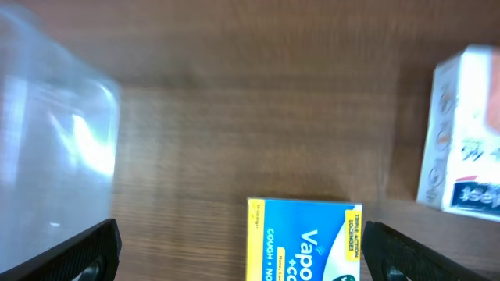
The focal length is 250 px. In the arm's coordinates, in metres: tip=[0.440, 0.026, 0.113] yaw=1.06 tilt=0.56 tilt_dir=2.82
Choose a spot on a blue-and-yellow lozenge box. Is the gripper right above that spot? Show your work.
Blue-and-yellow lozenge box: pixel (305, 232)
Going straight down, the gripper lands at: (262, 202)
Error right in the picture: about 0.030 m
Error up in the picture: about -0.021 m
Picture right, in the arm's axes = (cos(yaw), sin(yaw)) = (cos(1.06), sin(1.06)) = (0.489, 0.872)
Picture up, in the arm's axes = (-sin(yaw), cos(yaw)) = (-0.872, 0.489)
Move = error right * picture right + error up * picture up = 0.030 * (0.489, 0.872) + (-0.021) * (-0.872, 0.489) = (0.033, 0.016) m
Goal = tip + move = (0.440, 0.026) + (0.033, 0.016) = (0.473, 0.042) m
Length of the move = sqrt(0.033^2 + 0.016^2) = 0.037 m
Lined up (within 0.02 m)? 0.037 >= 0.02, so no
